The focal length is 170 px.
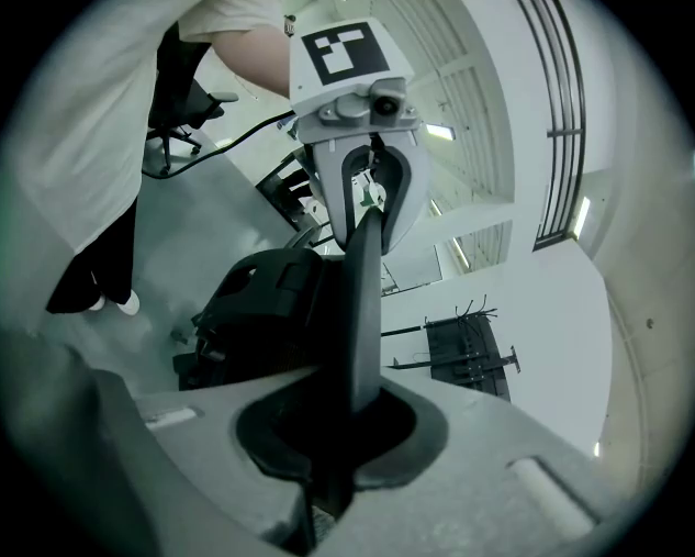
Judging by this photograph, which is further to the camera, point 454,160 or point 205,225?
point 454,160

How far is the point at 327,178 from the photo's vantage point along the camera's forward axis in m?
0.143

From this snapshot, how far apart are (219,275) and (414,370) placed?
1858 millimetres

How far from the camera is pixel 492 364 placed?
41.84 inches

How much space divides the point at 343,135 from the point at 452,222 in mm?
1821

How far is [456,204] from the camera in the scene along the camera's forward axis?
3458mm

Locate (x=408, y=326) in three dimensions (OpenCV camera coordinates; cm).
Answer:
(79.6, 62.9, 202.7)

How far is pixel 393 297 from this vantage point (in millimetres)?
2520

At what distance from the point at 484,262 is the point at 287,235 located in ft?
12.249

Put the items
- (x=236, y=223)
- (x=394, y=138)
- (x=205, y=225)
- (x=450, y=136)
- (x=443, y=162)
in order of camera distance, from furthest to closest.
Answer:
(x=443, y=162) → (x=450, y=136) → (x=236, y=223) → (x=205, y=225) → (x=394, y=138)

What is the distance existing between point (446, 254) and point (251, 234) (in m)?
4.957

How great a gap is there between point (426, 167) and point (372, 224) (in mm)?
76

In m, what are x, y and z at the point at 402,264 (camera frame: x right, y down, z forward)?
(0.890, -0.231, 2.597)

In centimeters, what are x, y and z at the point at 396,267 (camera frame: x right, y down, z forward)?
(82.1, -18.2, 267.6)

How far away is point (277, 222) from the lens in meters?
1.447

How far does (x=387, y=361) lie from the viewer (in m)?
1.753

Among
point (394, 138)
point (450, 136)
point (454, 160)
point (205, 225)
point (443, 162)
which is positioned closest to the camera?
point (394, 138)

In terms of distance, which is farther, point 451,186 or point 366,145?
point 451,186

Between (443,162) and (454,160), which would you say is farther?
(443,162)

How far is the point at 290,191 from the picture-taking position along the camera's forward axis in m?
1.725

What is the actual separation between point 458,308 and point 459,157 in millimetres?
2631

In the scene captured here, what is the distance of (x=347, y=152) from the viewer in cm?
13.6

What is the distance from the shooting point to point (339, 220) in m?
0.150
